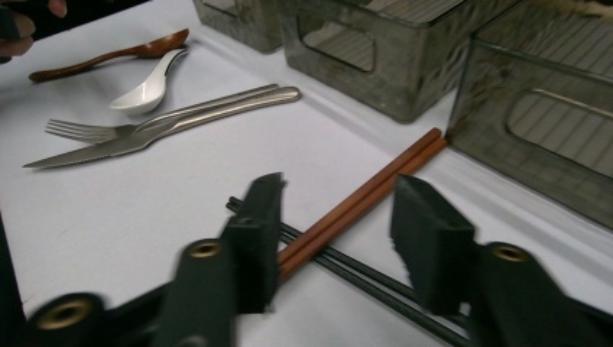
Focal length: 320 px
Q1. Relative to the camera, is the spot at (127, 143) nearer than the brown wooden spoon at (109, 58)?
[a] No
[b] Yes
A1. [b]

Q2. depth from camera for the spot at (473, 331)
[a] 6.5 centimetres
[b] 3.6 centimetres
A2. [a]

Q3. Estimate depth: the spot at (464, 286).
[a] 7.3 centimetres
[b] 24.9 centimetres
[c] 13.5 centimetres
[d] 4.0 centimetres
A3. [a]

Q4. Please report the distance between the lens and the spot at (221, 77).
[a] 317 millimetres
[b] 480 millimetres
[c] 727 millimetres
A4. [a]

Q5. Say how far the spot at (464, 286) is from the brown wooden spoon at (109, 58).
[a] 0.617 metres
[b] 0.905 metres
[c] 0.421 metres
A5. [c]

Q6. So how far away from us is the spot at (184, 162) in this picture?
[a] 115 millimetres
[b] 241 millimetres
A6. [b]

